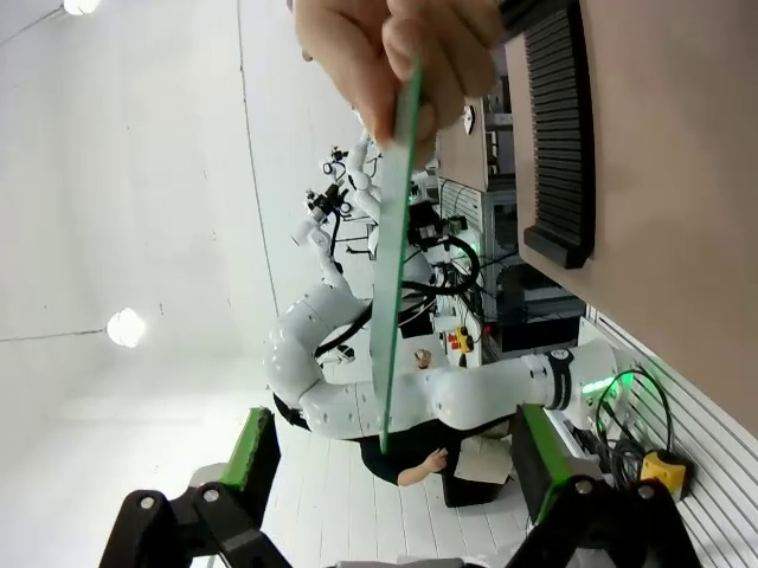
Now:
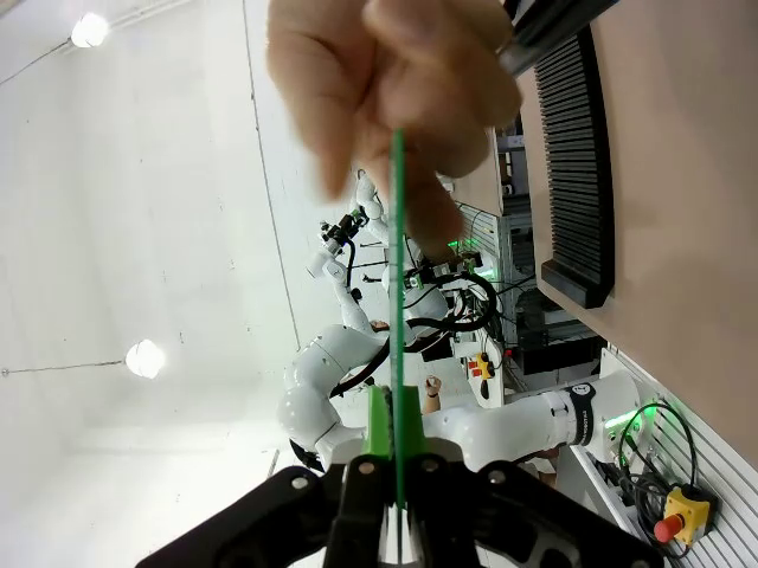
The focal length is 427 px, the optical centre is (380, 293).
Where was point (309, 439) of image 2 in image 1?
[294, 394]
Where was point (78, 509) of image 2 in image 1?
[57, 480]
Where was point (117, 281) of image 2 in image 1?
[100, 250]
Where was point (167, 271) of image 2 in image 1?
[150, 241]
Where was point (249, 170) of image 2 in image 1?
[235, 142]
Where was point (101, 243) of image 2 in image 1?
[84, 212]
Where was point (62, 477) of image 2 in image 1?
[41, 448]
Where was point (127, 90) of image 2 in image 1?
[116, 59]
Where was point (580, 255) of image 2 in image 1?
[562, 218]
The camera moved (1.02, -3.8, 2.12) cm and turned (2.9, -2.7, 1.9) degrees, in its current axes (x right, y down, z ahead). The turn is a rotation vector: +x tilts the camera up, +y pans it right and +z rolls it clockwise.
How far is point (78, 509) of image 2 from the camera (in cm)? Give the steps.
Match in image 1: (57, 480)
Lens distortion: too large to triangulate
Depth ≈ 343.7 cm
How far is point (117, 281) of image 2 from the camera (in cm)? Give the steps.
Match in image 1: (100, 250)
Lens distortion: too large to triangulate
Depth ≈ 500.7 cm
